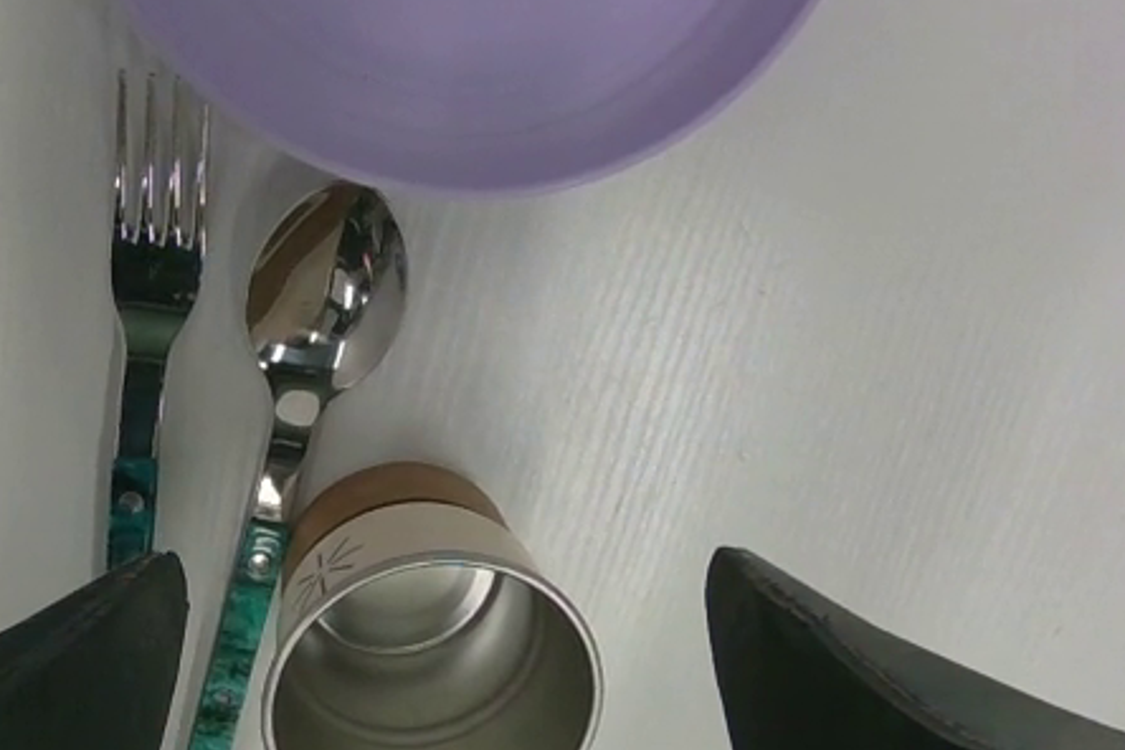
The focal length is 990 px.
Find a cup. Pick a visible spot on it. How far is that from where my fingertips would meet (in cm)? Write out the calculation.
Where the fingertips would meet: at (442, 575), depth ~ 14.9 cm
Cup: at (437, 680), depth ~ 28.8 cm
Ahead = object depth - fingertip depth = 28.8 - 14.9 = 13.9 cm
Right of the fingertips ~ -0.1 cm
Down from the fingertips ~ 4.9 cm
Distance = sqrt(ahead**2 + right**2 + down**2) = sqrt(13.9**2 + (-0.1)**2 + 4.9**2) = 14.7 cm
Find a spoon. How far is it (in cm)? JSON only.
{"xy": [325, 305], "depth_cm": 25.4}
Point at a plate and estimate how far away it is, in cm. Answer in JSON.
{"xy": [432, 13], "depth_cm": 25.3}
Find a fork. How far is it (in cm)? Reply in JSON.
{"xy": [155, 254], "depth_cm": 25.9}
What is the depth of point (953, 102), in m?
0.278
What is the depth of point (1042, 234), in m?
0.294
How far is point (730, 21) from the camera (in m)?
0.257
